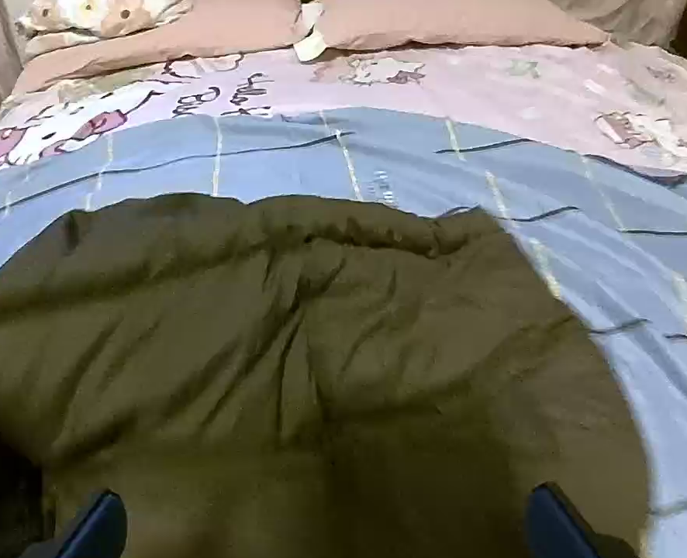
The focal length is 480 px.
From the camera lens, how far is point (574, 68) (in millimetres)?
832

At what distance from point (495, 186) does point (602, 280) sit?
16.2 centimetres

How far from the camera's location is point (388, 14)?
867 mm

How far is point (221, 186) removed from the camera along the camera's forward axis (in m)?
0.520

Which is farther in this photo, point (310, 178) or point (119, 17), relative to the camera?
point (119, 17)

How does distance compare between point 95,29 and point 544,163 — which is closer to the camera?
point 544,163

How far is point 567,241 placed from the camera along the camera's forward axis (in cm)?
43.8

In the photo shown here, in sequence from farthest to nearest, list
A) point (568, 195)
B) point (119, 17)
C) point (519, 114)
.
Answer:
point (119, 17) → point (519, 114) → point (568, 195)

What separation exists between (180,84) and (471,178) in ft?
1.866

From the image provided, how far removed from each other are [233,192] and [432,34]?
620 mm

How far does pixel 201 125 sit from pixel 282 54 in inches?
13.96

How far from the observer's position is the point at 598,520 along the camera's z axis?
0.531 feet

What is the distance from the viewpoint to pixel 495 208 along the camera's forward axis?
47.8cm

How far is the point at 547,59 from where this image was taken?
857 mm

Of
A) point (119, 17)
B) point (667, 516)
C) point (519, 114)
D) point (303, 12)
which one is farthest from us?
point (303, 12)

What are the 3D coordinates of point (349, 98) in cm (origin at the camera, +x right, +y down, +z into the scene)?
(1.0, -27.7, 69.6)

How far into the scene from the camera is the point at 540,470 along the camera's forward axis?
17.8 cm

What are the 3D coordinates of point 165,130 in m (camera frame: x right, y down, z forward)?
(-0.243, -0.213, 0.611)

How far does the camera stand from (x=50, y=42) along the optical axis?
83.9 cm

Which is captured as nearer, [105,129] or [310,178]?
[310,178]

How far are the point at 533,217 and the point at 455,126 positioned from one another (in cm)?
19.8

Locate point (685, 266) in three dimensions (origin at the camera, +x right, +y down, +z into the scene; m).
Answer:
(0.367, -0.028, 0.419)

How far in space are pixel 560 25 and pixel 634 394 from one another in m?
0.985
